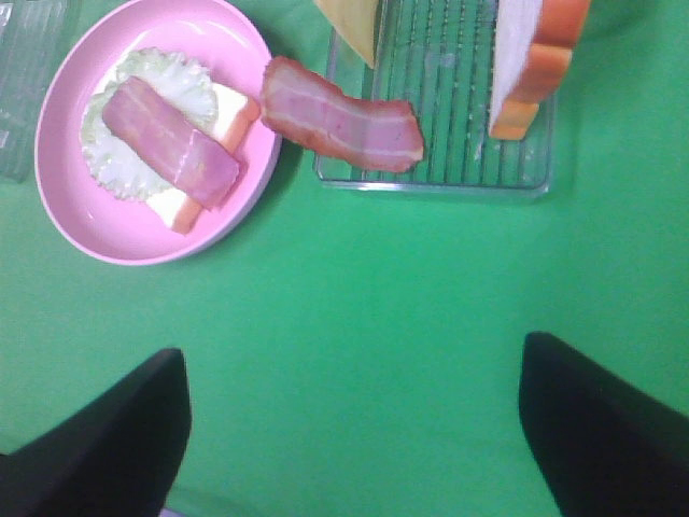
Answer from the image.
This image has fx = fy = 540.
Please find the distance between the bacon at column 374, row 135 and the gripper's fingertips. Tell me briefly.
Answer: That's about 25.6 cm.
